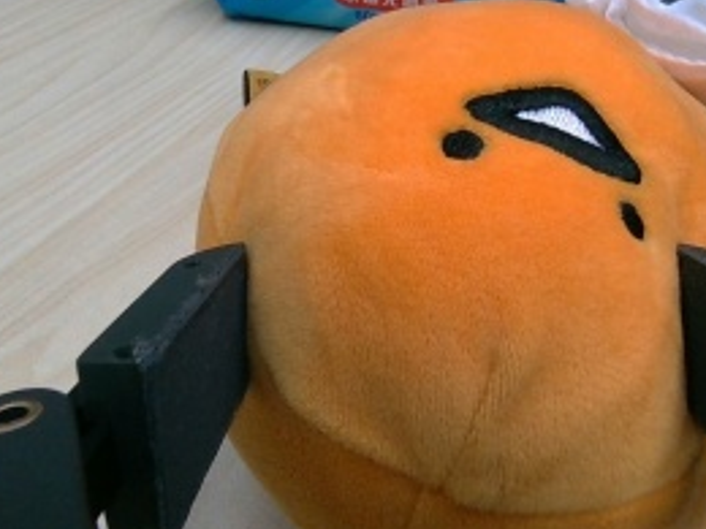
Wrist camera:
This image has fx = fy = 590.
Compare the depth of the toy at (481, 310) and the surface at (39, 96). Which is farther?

The farther one is the surface at (39, 96).

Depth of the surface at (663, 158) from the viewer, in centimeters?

Depth: 8.4 cm.

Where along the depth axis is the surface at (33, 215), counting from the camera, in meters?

Roughly 0.213 m.

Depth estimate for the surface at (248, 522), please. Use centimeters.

14.1 cm from the camera.

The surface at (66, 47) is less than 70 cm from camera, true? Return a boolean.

True

